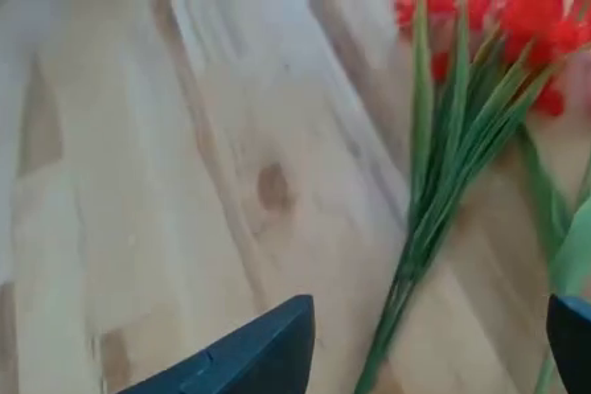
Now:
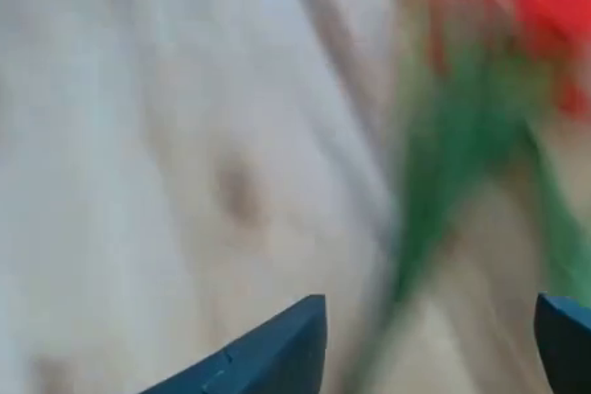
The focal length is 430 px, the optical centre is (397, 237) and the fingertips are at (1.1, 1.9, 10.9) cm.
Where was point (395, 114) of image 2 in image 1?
[404, 116]
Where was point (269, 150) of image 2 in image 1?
[297, 149]
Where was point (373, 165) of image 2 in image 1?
[389, 159]
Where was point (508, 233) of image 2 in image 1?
[509, 210]
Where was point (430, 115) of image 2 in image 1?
[433, 116]
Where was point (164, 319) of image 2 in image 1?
[213, 293]
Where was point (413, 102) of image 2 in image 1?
[417, 105]
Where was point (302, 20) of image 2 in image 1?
[317, 39]
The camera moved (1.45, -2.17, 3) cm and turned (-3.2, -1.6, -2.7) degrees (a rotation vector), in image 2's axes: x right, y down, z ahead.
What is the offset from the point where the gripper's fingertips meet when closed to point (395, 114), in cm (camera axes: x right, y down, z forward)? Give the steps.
In image 1: (404, 116)
Lens distortion: small
With the camera's turn undone = (404, 116) rotated by (3.2, 1.6, 2.7) degrees = (423, 90)
Parallax in x = 423 - 395 = 28 px
Pixels from centre = 423 - 397 = 26 px
Depth = (focal length · move right - pixels from centre · move ahead) / parallax = (430 · 1.45 - 26 · 3) / 28 = (623.5 - 78) / 28 = 545.5 / 28 = 19.5 cm
Right of the camera = (x - centre x) · depth / focal length = (395 - 397) · 19.5 / 430 = -0.1 cm
Down from the camera = (y - centre y) · depth / focal length = (114 - 237) · 19.5 / 430 = -5.6 cm
From the fingertips = (right, down, depth) - fingertips = (-0.1, -5.6, 19.5) - (1.1, 1.9, 10.9) = (-1.2, -7.5, 8.6) cm
Between the fingers? no
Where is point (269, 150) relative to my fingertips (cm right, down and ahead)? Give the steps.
In image 1: (297, 149)
Lens distortion: small
With the camera's turn undone = (297, 149) rotated by (3.2, 1.6, 2.7) degrees = (313, 120)
Parallax in x = 313 - 269 = 44 px
Pixels from centre = 313 - 397 = -84 px
Depth = (focal length · move right - pixels from centre · move ahead) / parallax = (430 · 1.45 - (-84) · 3) / 44 = (623.5 - (-252)) / 44 = 875.5 / 44 = 19.9 cm
Right of the camera = (x - centre x) · depth / focal length = (269 - 397) · 19.9 / 430 = -5.9 cm
Down from the camera = (y - centre y) · depth / focal length = (150 - 237) · 19.9 / 430 = -4.0 cm
From the fingertips = (right, down, depth) - fingertips = (-5.9, -4.0, 19.9) - (1.1, 1.9, 10.9) = (-7.0, -5.9, 9.0) cm
Between the fingers? no
